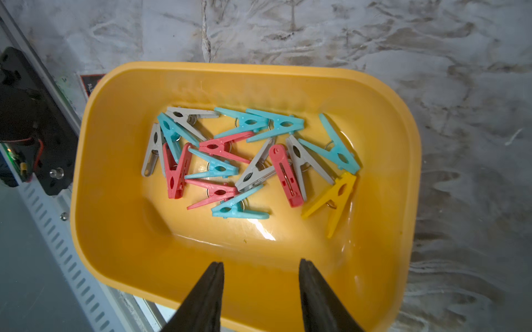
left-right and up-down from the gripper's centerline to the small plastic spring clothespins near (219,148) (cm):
left 4.4 and up 1.9
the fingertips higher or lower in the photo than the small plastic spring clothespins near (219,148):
lower
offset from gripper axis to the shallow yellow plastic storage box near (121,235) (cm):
left 13.3 and down 4.5
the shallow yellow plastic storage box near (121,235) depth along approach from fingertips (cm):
6.5
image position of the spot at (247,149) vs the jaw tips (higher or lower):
higher
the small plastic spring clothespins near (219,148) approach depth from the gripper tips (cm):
10.8
